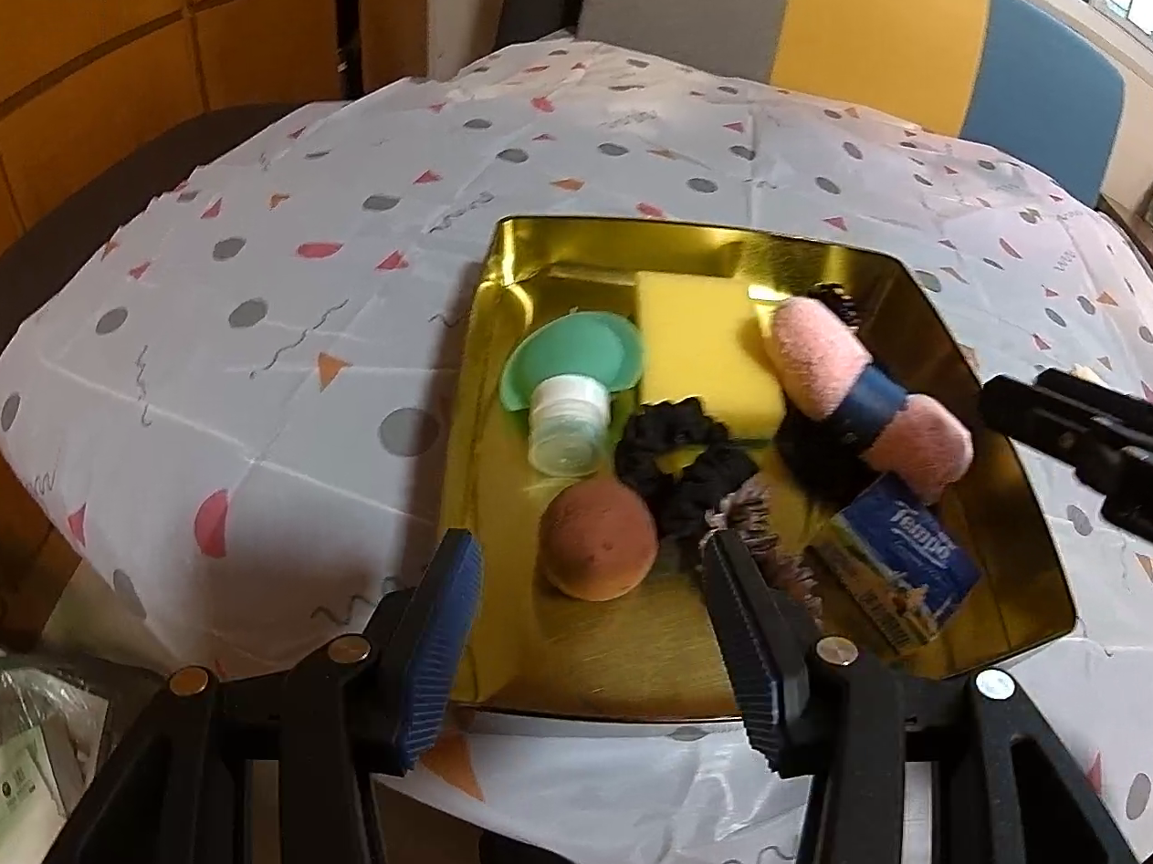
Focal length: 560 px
Which horizontal direction in the image must a gripper holding the green-and-white bottle near <571, 383> go to deliver it to the blue tissue pack, right or left? Right.
Looking from the camera, should the label 'the green-and-white bottle near <571, 383> is on the right of the blue tissue pack' be rejected? Yes.
Sweeping upward from the bottom border of the picture, would the orange ball be reached after the yellow sponge? No.
Picture a shutter sliding down over the image from the top. Which gets covered first: the green-and-white bottle near <571, 383> or the blue tissue pack? The green-and-white bottle.
